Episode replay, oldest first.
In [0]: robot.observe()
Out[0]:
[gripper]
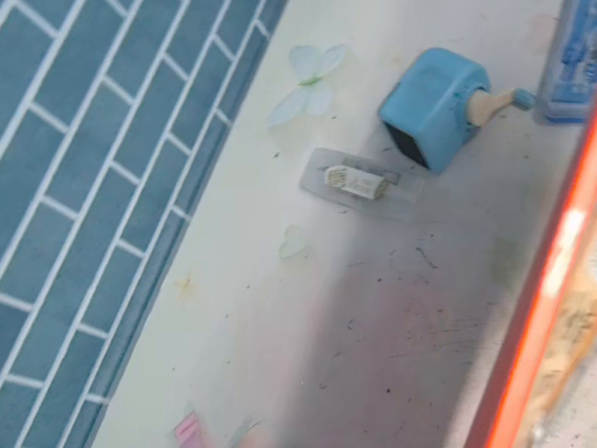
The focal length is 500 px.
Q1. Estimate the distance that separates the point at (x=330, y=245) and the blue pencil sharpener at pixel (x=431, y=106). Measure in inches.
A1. 6.0 inches

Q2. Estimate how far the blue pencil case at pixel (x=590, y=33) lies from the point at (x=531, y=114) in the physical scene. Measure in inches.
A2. 3.0 inches

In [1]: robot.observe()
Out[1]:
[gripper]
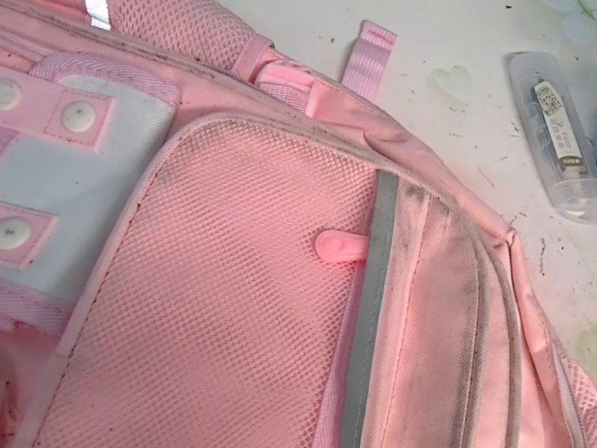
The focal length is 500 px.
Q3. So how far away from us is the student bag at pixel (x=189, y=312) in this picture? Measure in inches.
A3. 8.4 inches

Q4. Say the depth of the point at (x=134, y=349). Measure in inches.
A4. 7.9 inches

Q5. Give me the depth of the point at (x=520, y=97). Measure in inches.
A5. 15.5 inches

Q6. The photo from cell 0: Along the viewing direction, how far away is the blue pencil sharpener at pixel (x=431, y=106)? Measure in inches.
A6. 16.6 inches

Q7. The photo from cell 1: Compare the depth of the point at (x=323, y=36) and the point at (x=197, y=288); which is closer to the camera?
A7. The point at (x=197, y=288)

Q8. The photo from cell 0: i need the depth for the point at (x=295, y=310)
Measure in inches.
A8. 18.9 inches

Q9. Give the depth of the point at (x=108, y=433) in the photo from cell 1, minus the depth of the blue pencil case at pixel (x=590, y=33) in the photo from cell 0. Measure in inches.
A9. -9.2 inches

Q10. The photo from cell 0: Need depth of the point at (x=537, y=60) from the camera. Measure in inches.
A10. 17.7 inches

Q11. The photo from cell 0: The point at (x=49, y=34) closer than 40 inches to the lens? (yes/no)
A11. Yes

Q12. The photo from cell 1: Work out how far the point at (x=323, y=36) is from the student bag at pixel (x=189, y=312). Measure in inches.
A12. 10.1 inches

